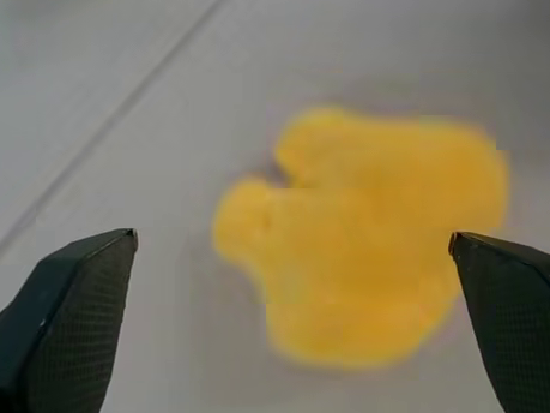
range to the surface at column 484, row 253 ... 9.3 cm.
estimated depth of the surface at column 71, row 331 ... 6.8 cm.
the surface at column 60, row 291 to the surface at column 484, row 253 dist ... 7.7 cm.
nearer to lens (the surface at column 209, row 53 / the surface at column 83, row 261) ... The surface at column 83, row 261.
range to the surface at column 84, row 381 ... 7.2 cm.
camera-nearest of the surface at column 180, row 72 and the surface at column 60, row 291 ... The surface at column 60, row 291.
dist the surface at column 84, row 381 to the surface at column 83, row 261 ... 1.9 cm.
